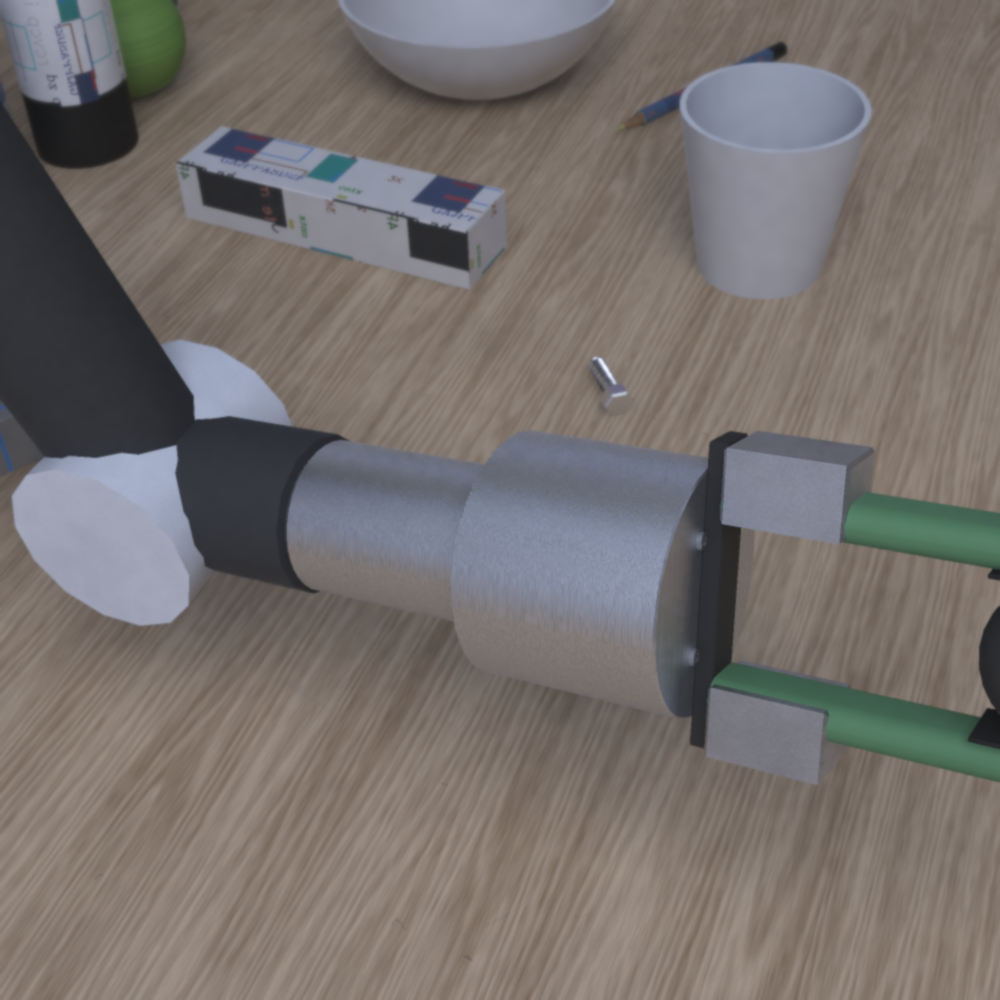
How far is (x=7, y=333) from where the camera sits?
0.44 m

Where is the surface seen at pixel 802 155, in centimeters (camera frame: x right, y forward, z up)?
(13.8, 68.1, 15.7)

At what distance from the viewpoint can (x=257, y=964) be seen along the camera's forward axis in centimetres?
48.3

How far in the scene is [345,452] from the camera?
46.3 cm

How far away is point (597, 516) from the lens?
0.40 m

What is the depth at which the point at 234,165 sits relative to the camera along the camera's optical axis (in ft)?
2.61

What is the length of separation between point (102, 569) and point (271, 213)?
1.131 feet

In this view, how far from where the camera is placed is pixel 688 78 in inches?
36.52

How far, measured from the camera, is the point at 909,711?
39.7 centimetres

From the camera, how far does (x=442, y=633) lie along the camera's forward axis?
58.8cm

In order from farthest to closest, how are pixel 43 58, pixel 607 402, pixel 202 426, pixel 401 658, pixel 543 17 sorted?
pixel 543 17
pixel 43 58
pixel 607 402
pixel 401 658
pixel 202 426

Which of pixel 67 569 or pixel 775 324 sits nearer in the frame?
pixel 67 569

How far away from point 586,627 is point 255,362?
369 millimetres

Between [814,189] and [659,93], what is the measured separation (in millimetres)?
244

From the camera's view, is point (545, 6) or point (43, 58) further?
point (545, 6)

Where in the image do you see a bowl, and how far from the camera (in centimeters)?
(475,28), 97.4 centimeters

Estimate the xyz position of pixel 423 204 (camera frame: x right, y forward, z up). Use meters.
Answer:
(-0.039, 0.759, 0.151)

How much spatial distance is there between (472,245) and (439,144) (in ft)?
0.49

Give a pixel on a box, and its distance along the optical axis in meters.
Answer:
(345, 206), 0.765 meters
